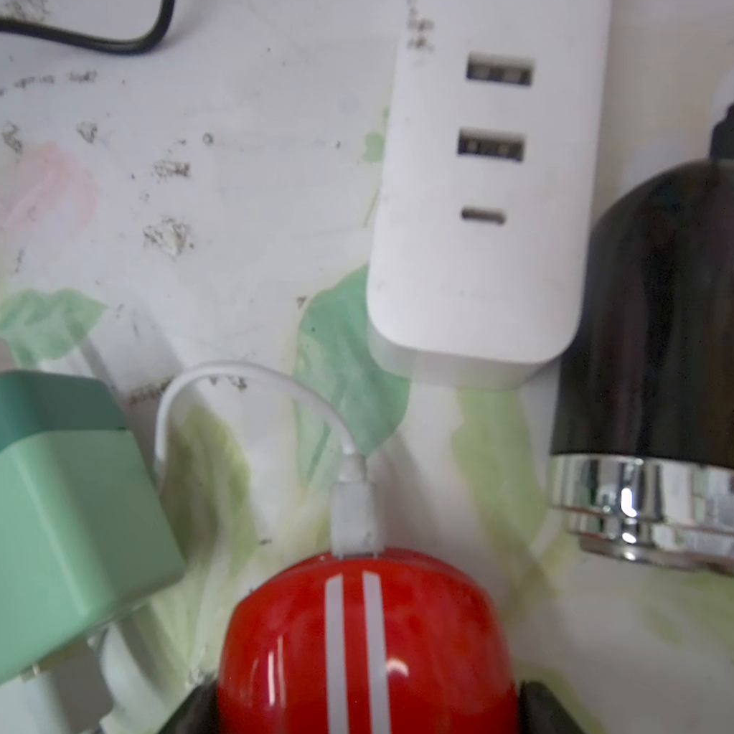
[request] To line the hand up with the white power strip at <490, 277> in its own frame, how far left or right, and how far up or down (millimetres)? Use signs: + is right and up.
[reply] [22, 71]
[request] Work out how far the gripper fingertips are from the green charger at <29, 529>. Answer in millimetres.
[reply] 73
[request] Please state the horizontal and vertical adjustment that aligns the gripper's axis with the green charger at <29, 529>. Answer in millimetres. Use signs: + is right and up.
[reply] [-65, 32]
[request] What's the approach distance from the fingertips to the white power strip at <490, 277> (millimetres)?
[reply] 31
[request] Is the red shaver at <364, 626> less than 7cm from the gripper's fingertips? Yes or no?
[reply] yes
